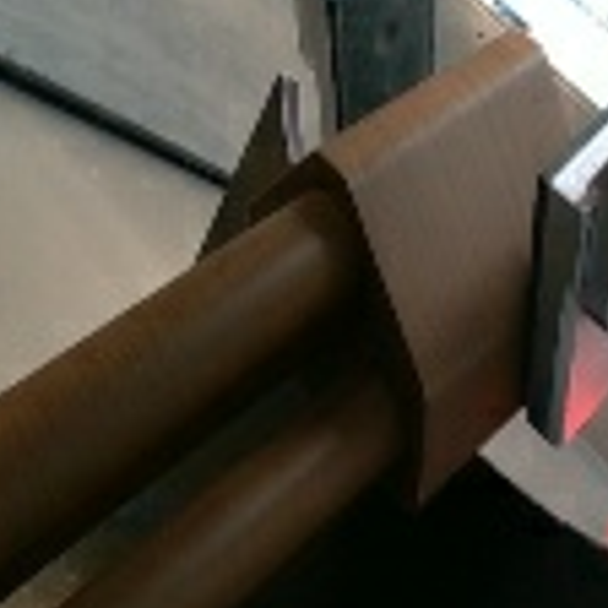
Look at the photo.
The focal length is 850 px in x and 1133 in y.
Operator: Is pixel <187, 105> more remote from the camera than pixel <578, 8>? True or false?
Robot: false
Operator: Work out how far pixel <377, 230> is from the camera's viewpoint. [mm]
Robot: 109 millimetres
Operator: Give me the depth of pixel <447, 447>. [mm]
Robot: 119 millimetres
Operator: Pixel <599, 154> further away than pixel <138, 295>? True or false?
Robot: false
